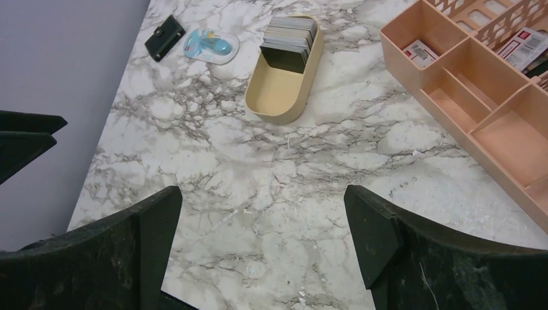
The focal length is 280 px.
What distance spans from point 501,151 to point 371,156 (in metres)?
0.150

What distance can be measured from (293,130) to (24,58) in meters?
0.605

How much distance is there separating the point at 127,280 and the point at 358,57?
1.512 ft

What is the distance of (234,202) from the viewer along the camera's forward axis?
0.488 metres

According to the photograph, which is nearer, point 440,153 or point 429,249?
point 429,249

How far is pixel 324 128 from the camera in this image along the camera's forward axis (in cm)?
45.3

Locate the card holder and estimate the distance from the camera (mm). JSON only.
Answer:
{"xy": [165, 37], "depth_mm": 685}

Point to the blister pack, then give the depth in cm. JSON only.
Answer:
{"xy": [210, 45], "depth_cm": 59.6}

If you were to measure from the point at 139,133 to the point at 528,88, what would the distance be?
0.682 meters

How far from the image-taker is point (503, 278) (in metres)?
0.050

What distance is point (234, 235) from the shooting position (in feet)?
1.546

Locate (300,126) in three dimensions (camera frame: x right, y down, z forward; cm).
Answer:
(4.0, -5.2, 47.2)

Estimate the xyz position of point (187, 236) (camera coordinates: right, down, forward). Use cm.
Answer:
(-16.2, 14.5, 51.2)

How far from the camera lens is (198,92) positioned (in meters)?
0.601

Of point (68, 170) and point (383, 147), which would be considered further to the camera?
point (68, 170)

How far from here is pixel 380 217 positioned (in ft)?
0.336

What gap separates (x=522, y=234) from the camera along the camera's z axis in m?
0.313

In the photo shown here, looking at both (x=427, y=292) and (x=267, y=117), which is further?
(x=267, y=117)

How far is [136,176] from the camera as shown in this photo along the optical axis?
2.020ft
